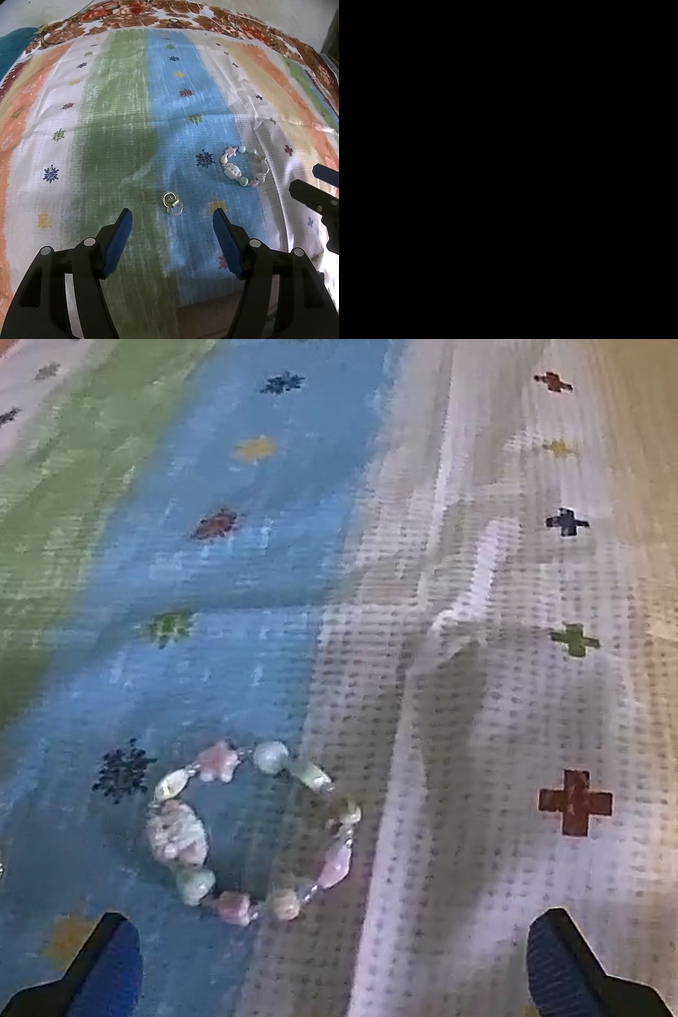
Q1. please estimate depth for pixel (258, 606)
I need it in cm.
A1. 23.5 centimeters.

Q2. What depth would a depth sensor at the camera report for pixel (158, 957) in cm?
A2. 16.7 centimeters.

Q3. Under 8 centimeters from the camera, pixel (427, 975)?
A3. No.

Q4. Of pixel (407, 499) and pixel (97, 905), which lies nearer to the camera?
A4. Pixel (97, 905).

